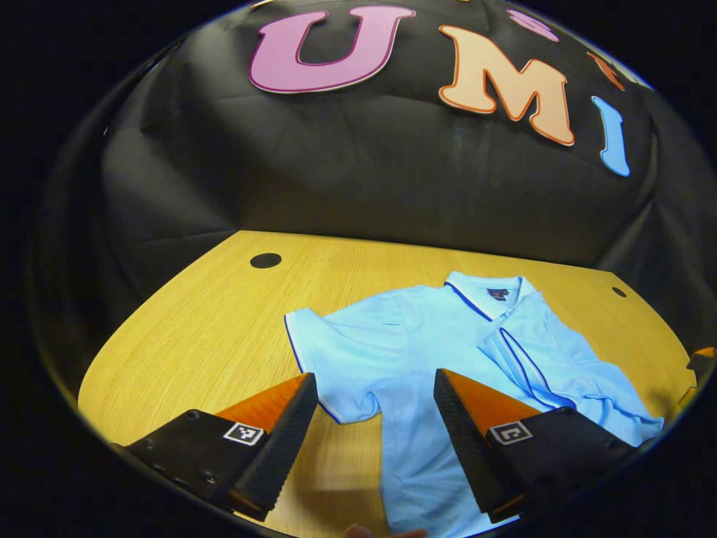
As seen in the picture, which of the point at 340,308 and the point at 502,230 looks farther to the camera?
the point at 502,230

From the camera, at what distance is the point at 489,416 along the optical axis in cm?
7.4

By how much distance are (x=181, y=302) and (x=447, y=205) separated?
1.542ft

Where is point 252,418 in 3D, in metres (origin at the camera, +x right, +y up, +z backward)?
(-0.049, -0.074, -0.080)

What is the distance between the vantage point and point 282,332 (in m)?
0.228

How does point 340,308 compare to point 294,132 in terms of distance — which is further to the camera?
point 294,132

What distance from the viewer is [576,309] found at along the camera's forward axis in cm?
27.0

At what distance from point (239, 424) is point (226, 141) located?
0.505 meters

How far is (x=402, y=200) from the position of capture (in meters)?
0.418

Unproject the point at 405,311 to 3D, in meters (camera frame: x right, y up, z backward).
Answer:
(0.055, -0.057, -0.271)

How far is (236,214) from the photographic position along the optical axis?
0.455m

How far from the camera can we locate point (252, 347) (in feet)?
0.671

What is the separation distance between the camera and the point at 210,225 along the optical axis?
1.496 ft

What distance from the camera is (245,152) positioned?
0.374 m

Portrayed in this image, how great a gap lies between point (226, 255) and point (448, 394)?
402mm

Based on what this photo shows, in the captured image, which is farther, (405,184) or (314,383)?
(405,184)

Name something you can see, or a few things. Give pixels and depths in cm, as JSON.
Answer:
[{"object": "matt cloth shirt", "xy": [417, 352], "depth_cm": 21.2}, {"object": "spread sleeve", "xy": [327, 359], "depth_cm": 19.3}]

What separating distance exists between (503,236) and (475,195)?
0.406 ft
